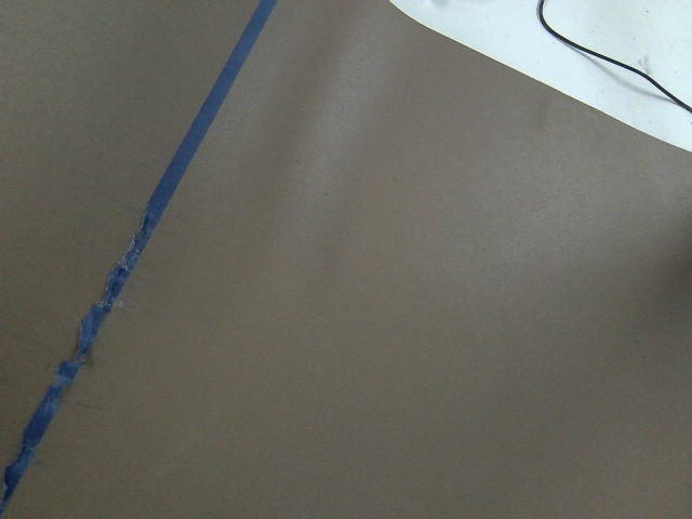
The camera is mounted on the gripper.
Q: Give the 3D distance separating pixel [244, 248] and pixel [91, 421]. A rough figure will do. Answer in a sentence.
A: A string stretched from pixel [244, 248] to pixel [91, 421] would measure 5 in.
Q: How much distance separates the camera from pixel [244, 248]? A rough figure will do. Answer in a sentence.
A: From where the picture was taken, pixel [244, 248] is about 12 in away.
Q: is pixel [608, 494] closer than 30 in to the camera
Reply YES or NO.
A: YES
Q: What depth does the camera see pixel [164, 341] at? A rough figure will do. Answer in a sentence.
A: Along the camera's viewing axis, pixel [164, 341] is 11 in out.
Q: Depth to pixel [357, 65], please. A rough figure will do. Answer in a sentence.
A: The z-distance from the camera to pixel [357, 65] is 13 in.
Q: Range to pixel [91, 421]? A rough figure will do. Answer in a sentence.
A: Pixel [91, 421] appears at a camera distance of 10 in.
